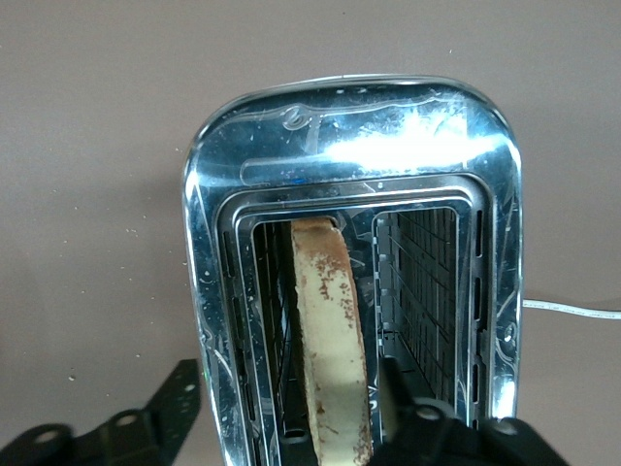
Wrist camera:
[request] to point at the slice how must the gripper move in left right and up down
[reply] I'd say 17 millimetres to the right and 26 millimetres up.
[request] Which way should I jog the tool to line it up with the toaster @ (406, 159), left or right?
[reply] It's right for the toaster.
